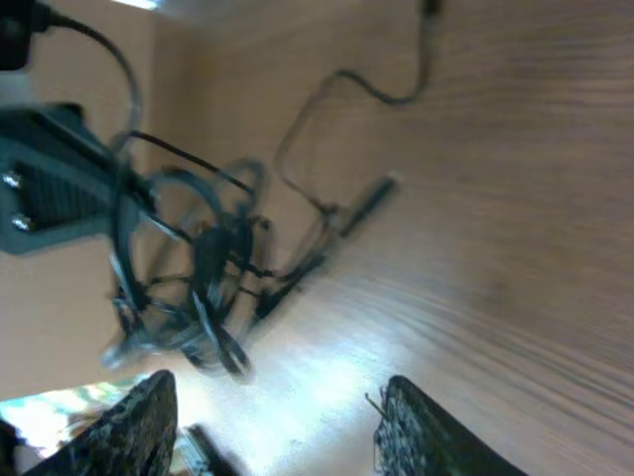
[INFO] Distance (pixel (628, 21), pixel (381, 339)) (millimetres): 261
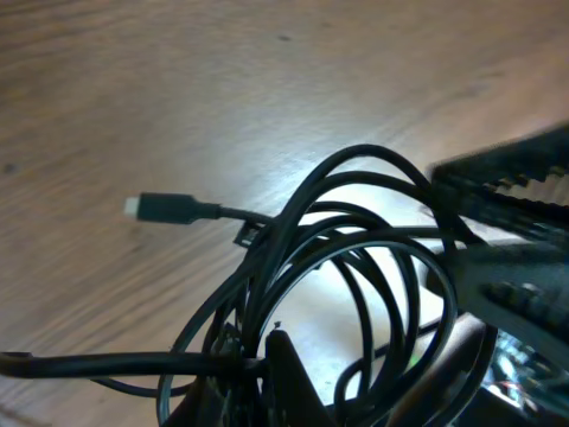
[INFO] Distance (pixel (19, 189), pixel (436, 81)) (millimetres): 344
